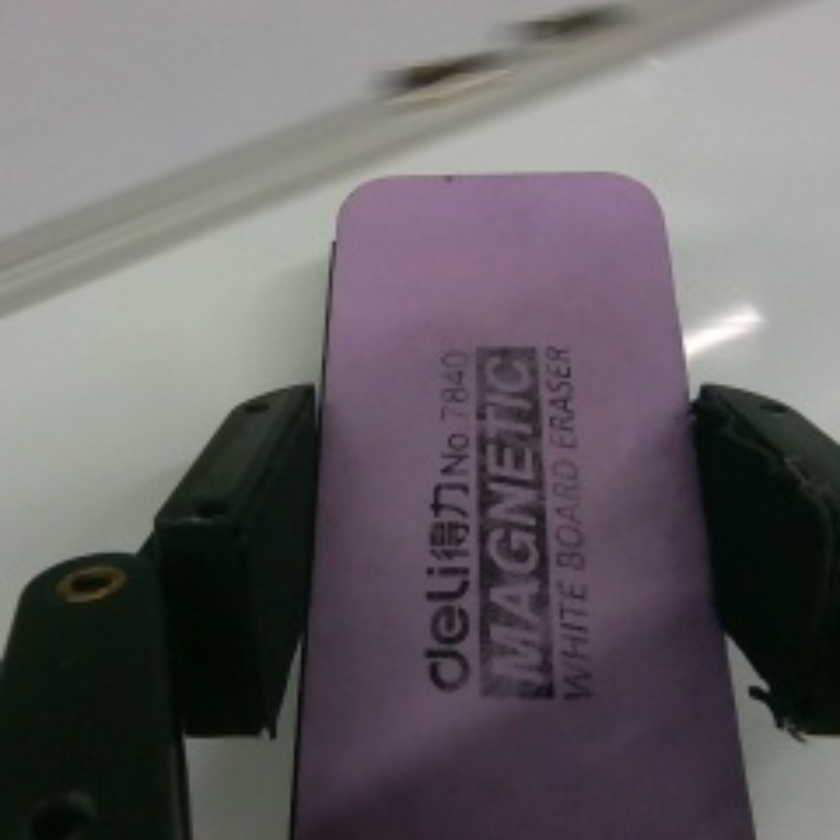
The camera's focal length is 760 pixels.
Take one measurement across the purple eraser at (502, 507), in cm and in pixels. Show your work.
Real size: about 4.3 cm
Opposite edges: (320, 507), (698, 507)
Size in pixels = 698 - 320 = 378 px
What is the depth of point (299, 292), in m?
0.146
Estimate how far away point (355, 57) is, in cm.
18.4
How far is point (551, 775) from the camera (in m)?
0.075
